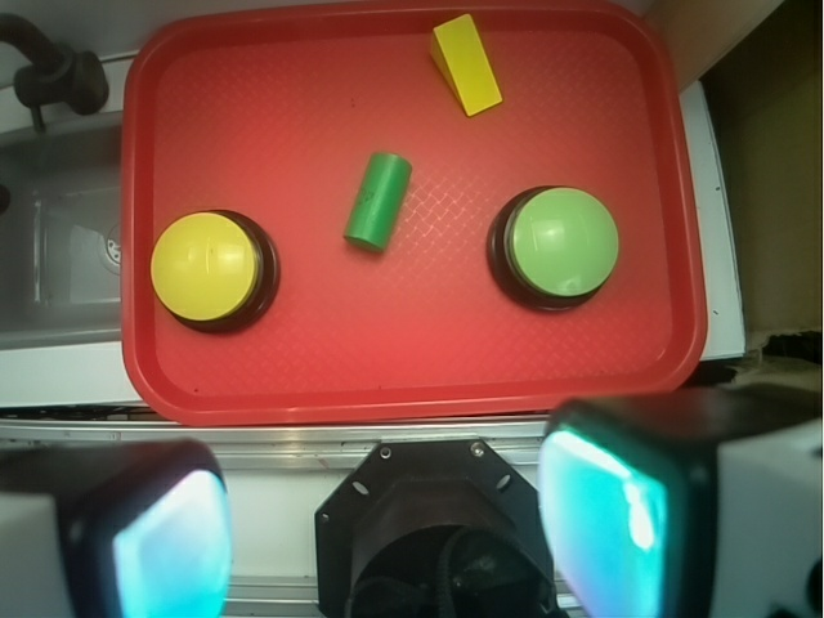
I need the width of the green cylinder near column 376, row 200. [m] roughly 0.029 meters
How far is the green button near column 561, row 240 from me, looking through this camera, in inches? roughly 10.5 inches
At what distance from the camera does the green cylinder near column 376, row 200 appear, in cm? roughly 27.7 centimeters
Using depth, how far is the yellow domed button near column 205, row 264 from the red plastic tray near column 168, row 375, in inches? roughly 3.5 inches
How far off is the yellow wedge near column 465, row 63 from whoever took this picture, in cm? roughly 29.6 centimeters
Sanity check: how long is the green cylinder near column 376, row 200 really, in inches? roughly 2.5 inches
